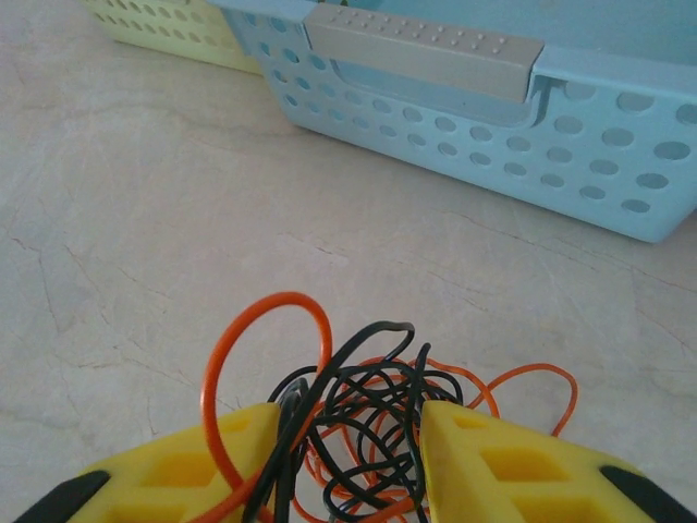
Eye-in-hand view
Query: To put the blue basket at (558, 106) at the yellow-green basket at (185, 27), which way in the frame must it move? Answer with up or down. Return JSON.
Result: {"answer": "up"}
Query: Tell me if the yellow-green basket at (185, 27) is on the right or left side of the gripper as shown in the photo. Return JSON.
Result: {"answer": "left"}
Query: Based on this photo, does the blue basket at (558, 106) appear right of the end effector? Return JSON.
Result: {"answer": true}
